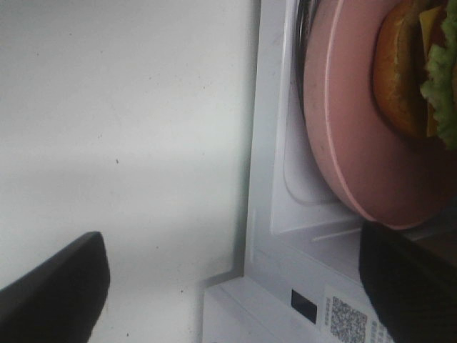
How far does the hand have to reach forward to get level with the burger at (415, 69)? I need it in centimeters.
14.2 cm
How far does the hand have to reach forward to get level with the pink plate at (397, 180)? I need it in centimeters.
15.5 cm
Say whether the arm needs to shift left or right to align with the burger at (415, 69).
right
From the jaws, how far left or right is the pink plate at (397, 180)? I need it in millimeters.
right 136 mm
